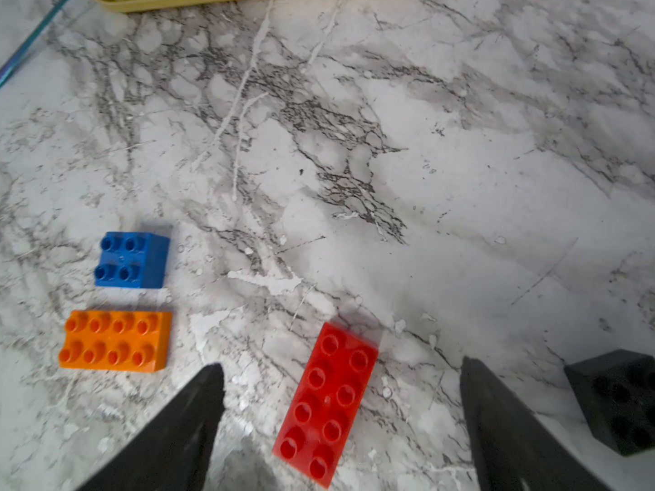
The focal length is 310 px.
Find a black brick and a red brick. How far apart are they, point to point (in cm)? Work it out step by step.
Black brick: pixel (626, 401), depth ≈ 13.7 cm
Red brick: pixel (324, 403), depth ≈ 15.4 cm
Gap in the image plane ≈ 13.7 cm
Depth gap = 15.4 - 13.7 = 1.7 cm
Distance = sqrt(gap in the image plane^2 + depth gap^2) = sqrt(13.7^2 + 1.7^2) = 13.8 cm
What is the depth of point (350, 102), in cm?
21.5
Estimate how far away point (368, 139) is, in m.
0.21
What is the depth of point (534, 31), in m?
0.21
